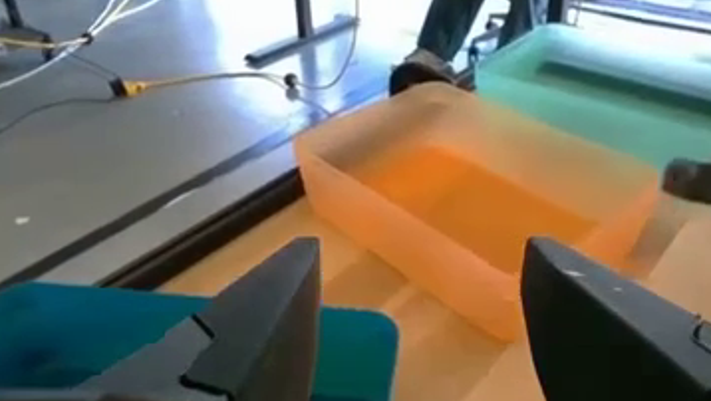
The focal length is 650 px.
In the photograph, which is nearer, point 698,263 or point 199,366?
point 199,366

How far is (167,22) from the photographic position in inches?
147.97

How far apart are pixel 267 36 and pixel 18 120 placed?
1.318 m

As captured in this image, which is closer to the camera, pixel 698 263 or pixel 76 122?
pixel 698 263

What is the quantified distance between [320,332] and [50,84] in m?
3.150

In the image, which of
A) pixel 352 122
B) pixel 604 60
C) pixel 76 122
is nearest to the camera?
pixel 352 122

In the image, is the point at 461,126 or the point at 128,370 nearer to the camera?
the point at 128,370

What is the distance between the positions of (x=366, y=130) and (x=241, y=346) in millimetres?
560

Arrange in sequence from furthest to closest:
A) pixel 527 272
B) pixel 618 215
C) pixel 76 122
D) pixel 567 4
pixel 76 122, pixel 567 4, pixel 618 215, pixel 527 272

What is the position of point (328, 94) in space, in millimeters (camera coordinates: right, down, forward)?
(-119, -477, 2865)

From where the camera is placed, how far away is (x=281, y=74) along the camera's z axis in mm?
3083

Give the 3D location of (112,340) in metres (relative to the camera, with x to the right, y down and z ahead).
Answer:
(-0.159, 0.091, 0.426)

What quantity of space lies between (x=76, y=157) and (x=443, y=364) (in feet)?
7.762

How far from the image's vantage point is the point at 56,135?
2646 mm

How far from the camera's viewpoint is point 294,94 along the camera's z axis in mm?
2888

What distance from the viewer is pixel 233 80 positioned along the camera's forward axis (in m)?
3.044

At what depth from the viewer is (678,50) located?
0.754 metres

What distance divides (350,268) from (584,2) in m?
2.484

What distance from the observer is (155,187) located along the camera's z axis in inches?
90.17

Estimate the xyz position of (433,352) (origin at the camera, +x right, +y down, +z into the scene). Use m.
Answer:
(0.054, 0.105, 0.450)

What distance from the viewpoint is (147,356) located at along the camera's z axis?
0.224 ft

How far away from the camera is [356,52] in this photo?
3.247 m

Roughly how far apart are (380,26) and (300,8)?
478 millimetres
